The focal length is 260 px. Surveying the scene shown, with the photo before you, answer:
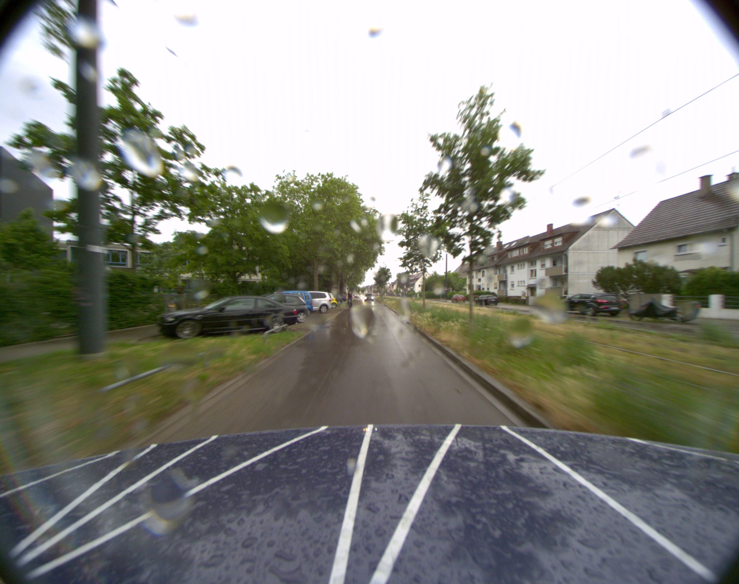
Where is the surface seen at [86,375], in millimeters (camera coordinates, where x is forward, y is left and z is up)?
(4694, 5140, -1461)

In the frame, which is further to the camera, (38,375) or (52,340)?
(52,340)

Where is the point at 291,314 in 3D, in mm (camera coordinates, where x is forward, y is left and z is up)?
(10253, 3150, -795)

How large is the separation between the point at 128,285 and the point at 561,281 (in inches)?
1711

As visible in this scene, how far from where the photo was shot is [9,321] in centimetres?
659

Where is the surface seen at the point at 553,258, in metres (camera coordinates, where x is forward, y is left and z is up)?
(35.54, -25.05, 4.95)

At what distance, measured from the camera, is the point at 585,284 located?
106ft

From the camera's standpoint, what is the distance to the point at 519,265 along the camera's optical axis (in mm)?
43125

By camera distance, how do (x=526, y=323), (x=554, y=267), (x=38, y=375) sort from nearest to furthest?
1. (x=38, y=375)
2. (x=526, y=323)
3. (x=554, y=267)

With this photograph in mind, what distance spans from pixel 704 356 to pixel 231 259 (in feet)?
65.9

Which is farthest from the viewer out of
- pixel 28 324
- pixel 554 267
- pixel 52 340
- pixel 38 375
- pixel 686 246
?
pixel 554 267

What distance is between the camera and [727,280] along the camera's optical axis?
48.8 ft

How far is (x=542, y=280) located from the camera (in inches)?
1473

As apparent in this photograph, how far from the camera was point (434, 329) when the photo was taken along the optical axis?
886 centimetres

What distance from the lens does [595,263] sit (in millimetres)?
32168

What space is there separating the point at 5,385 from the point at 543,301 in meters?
39.1

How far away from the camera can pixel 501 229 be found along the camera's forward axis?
690 centimetres

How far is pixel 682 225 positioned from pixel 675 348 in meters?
23.0

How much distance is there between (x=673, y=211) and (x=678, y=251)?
550cm

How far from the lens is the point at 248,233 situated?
15.9 metres

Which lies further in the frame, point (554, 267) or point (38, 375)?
point (554, 267)

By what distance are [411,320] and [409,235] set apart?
15.2 ft

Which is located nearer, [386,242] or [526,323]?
[526,323]
